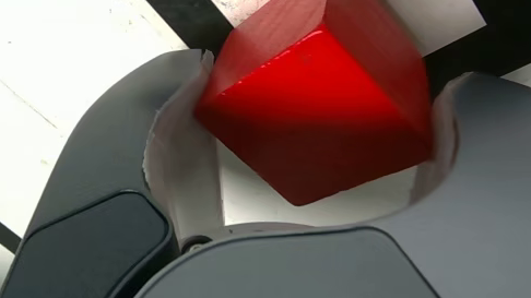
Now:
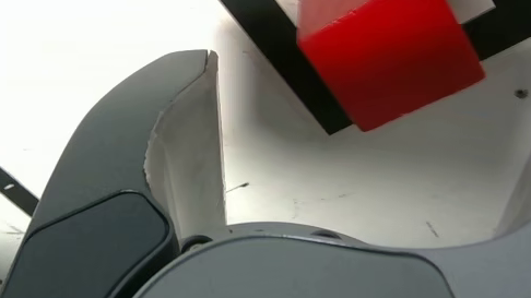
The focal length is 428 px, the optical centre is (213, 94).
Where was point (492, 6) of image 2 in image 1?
[482, 24]
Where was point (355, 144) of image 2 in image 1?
hidden
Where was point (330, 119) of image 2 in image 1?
hidden
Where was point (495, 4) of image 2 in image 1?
[486, 22]
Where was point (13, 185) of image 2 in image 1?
out of view
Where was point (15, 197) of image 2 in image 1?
out of view
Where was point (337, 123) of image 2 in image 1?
hidden
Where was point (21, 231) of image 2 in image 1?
out of view
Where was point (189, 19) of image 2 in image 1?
[128, 35]
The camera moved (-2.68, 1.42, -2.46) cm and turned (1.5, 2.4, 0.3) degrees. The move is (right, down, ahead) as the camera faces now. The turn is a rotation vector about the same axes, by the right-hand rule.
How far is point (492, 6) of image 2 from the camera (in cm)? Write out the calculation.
In image 1: (482, 24)
Lens distortion: small
With the camera's turn undone = (482, 24) rotated by (-1.5, -2.4, -0.3) degrees = (456, 36)
Shift in x = 456 - 492 = -36 px
Pixels from centre = 456 - 213 = 243 px
Depth = (focal length · move right - pixels from centre · move ahead) / shift = (428 · (-2.68) - 243 · (-2.46)) / (-36) = (-1147.04 - (-597.78)) / (-36) = -549.26 / (-36) = 15.3 cm
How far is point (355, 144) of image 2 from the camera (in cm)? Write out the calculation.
In image 1: hidden, so can't triangulate
Depth by eye ≈ 19.3 cm
